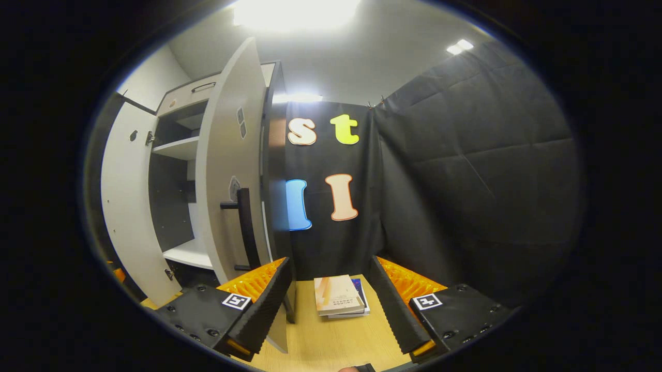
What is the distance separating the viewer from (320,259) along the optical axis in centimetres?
88.8

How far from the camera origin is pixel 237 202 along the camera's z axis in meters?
0.17

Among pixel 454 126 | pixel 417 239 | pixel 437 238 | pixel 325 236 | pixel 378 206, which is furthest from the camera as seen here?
pixel 378 206

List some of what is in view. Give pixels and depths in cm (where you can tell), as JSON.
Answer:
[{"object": "black quilted booth wall", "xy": [465, 180], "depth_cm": 50.5}, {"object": "pale wooden tabletop", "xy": [320, 343]}]

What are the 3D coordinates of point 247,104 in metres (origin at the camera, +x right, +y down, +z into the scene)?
(-0.164, -0.192, 0.256)

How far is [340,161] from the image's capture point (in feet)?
3.35

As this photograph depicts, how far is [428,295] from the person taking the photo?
6.3 cm

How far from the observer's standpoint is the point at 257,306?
6.4 centimetres

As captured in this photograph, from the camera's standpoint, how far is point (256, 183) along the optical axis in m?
0.36

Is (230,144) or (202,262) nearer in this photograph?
(230,144)

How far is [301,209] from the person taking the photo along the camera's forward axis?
82.5 cm

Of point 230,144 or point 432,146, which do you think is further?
point 432,146

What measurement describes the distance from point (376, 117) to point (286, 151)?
73.3 cm

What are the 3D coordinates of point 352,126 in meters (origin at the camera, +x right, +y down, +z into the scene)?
(0.160, -0.516, 1.097)

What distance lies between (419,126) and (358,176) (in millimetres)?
523

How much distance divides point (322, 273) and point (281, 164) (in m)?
0.76

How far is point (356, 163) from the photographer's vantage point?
1.05 metres

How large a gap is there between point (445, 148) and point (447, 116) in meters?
0.18
